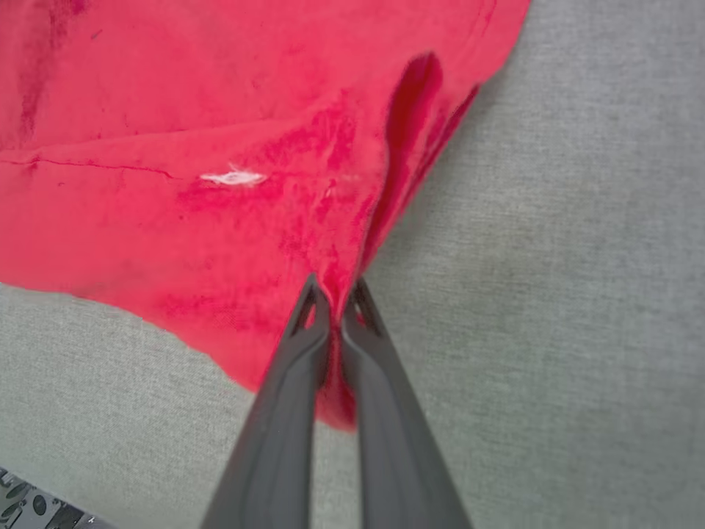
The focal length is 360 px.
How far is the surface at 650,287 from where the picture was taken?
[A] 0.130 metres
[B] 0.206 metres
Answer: [A] 0.130 metres
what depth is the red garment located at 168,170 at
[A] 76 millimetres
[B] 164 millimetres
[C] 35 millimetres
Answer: [B] 164 millimetres
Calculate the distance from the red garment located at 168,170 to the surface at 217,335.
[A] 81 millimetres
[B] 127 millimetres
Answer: [A] 81 millimetres
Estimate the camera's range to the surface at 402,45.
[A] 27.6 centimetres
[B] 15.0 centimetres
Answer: [B] 15.0 centimetres
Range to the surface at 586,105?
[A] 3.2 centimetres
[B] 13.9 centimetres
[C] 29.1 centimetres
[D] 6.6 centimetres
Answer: [B] 13.9 centimetres
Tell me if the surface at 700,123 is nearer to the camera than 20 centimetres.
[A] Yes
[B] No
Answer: [A] Yes
